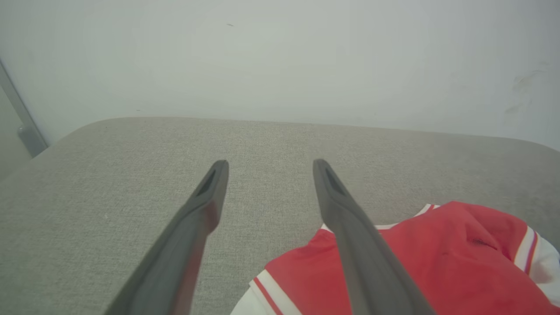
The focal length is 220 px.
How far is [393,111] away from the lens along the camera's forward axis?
0.616 m

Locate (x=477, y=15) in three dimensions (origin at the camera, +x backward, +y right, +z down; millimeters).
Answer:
(-479, 481, -327)

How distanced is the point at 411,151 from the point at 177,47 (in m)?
0.554

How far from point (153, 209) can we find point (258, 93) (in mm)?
415

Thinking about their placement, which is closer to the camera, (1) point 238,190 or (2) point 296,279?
(2) point 296,279

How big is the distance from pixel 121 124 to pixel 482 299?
54.0cm

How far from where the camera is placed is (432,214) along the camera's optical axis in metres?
0.197

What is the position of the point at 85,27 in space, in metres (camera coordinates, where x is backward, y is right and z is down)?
(-0.472, -0.449, -0.288)

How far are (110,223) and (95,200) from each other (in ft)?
0.155

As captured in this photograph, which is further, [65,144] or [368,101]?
[368,101]

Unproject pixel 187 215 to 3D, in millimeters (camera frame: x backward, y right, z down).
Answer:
(-71, -30, 22)

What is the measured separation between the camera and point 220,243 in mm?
207

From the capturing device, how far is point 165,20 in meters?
0.474

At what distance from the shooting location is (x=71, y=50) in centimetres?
50.0

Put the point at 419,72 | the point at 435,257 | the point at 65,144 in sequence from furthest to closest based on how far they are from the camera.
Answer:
the point at 419,72 → the point at 65,144 → the point at 435,257

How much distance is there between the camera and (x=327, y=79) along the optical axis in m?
0.559

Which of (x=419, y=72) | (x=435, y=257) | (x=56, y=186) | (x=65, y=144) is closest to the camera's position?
(x=435, y=257)

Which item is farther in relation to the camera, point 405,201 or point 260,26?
point 260,26

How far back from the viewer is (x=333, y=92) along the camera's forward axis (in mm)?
578

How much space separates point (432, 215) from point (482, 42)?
0.602 metres

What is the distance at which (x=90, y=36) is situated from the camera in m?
0.483

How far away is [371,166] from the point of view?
1.066 feet

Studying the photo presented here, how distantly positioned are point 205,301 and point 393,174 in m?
0.282
